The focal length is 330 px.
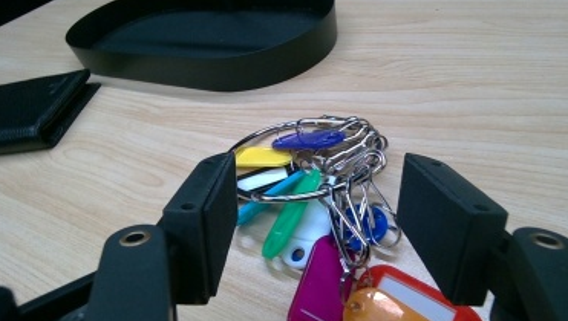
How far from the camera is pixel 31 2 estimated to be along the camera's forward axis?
2.130ft

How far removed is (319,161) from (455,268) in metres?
0.10

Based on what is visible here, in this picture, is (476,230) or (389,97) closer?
(476,230)

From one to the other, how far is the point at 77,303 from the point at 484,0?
361mm

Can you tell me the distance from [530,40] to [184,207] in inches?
11.00

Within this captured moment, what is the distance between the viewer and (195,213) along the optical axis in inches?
2.75

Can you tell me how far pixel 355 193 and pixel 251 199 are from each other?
53mm

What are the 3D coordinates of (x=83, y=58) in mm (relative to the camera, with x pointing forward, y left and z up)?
(326, 194, 98)

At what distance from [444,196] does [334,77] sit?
18.8 centimetres

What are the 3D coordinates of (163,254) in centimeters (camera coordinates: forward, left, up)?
(6.2, 2.2, -1.8)

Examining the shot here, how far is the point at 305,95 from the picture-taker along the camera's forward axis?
24.2 centimetres

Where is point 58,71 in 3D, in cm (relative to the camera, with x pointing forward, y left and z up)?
(36.3, 24.2, 9.6)

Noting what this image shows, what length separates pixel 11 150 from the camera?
259mm

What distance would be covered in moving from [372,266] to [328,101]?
0.426 feet

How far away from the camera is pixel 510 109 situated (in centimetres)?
19.4

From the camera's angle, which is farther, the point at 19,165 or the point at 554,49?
the point at 19,165

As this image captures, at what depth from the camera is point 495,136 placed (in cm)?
18.1

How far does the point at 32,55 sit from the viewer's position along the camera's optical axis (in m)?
0.41

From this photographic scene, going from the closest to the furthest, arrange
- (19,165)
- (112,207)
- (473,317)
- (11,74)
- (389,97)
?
(473,317) < (112,207) < (389,97) < (19,165) < (11,74)

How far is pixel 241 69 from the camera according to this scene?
248 mm

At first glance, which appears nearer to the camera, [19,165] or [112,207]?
[112,207]

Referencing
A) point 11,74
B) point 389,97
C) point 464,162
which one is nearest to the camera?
point 464,162

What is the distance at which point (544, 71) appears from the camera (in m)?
0.21
